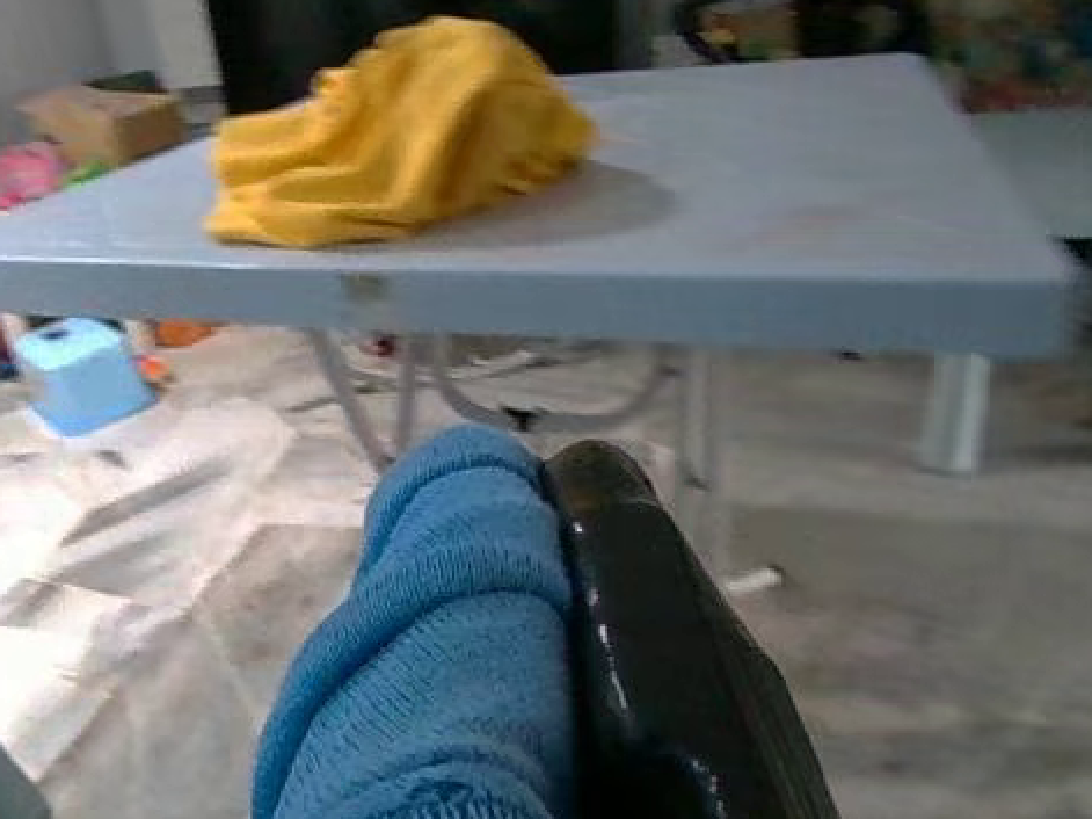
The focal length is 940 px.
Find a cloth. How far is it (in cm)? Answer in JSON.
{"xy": [443, 121], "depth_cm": 56.5}
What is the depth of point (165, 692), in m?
1.309
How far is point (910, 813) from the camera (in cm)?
100.4
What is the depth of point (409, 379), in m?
1.061
